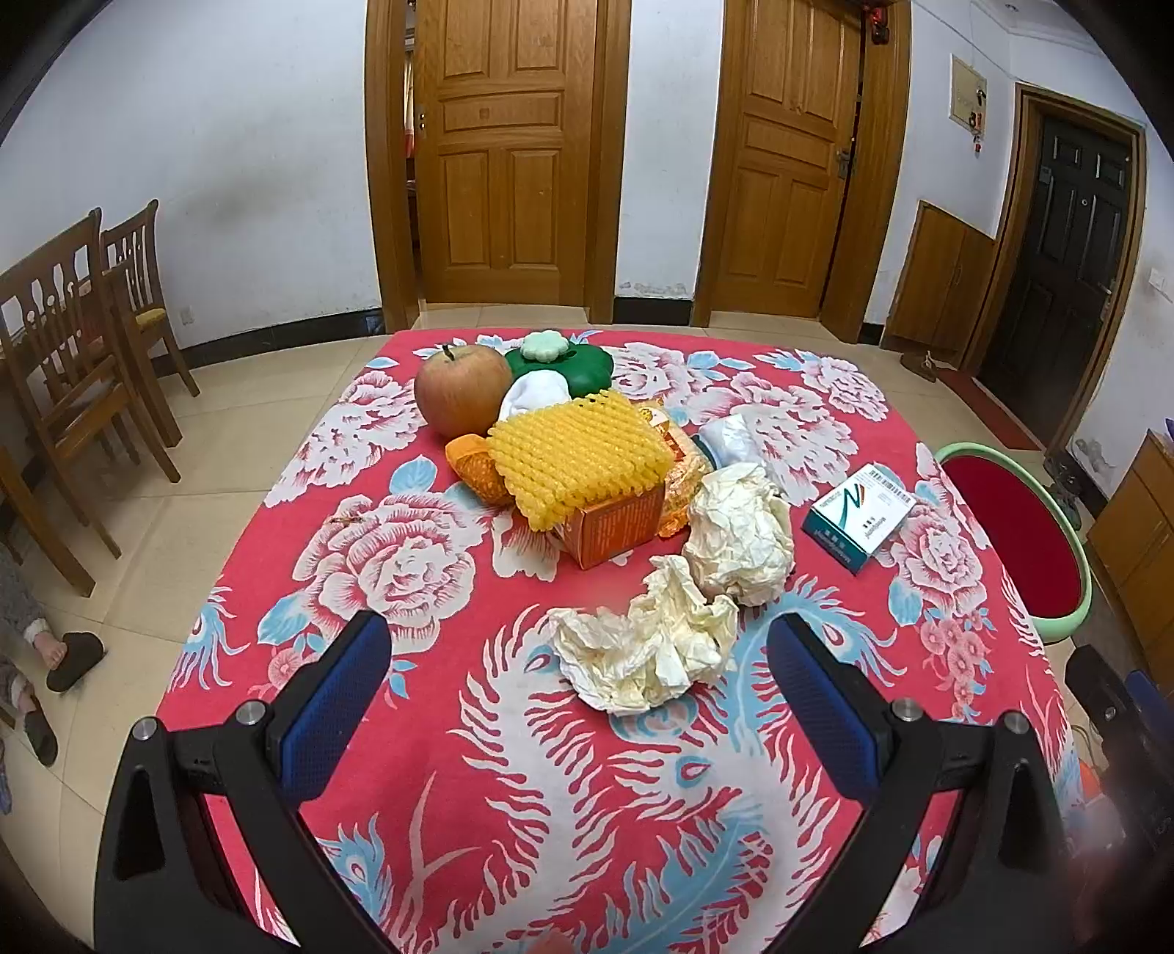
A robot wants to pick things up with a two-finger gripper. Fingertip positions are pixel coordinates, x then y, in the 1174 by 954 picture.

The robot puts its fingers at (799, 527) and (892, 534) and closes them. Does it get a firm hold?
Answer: No

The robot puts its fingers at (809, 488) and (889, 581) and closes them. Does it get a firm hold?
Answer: Yes

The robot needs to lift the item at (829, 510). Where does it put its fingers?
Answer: [[823, 489], [898, 553]]

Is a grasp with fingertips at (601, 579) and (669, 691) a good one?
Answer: No

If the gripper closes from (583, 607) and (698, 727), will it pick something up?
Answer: Yes

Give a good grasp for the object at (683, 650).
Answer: [[618, 580], [686, 718]]

